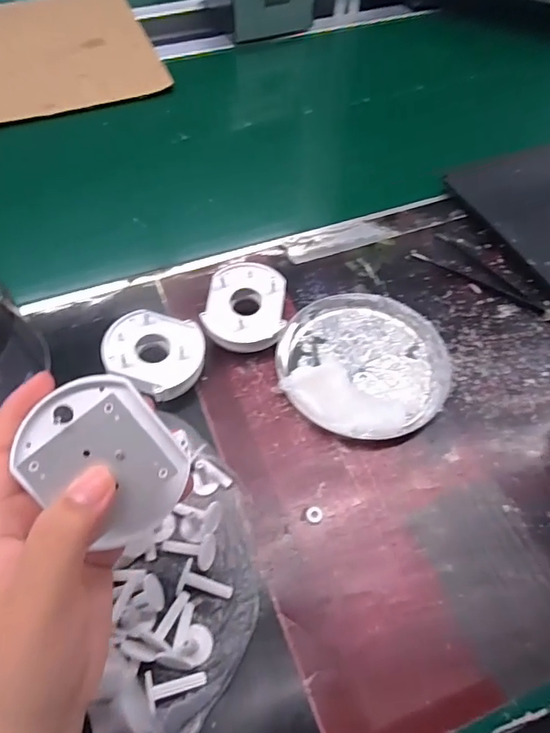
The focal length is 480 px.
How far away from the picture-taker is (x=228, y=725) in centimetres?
26.5

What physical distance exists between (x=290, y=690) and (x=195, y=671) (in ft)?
0.175

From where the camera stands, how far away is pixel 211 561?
0.306 metres

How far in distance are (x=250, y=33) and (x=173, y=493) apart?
71.1 cm

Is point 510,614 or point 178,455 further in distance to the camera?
point 510,614

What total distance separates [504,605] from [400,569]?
6.2 cm

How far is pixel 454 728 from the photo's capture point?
266 millimetres

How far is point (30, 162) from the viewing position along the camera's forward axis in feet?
2.208

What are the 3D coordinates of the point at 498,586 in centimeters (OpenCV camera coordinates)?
(13.6, 13.3, 30.3)

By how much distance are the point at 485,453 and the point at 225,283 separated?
229 mm

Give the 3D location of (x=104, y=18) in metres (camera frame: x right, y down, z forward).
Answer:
(-0.267, -0.547, 0.734)

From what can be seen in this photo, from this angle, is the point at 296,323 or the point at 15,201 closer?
the point at 296,323

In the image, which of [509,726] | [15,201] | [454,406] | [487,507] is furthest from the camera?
[15,201]

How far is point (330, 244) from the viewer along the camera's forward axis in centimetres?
46.2

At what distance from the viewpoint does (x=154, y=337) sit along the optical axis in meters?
0.357

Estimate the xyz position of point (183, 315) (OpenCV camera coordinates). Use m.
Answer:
(-0.080, -0.045, 0.416)

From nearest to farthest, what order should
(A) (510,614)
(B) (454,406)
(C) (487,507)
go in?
(A) (510,614)
(C) (487,507)
(B) (454,406)

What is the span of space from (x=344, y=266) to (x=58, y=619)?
355 mm

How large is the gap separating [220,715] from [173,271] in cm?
33.0

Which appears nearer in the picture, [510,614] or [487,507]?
[510,614]

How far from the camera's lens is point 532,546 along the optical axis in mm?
315

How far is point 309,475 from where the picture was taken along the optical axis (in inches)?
13.28

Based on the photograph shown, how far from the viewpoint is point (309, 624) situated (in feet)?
0.952
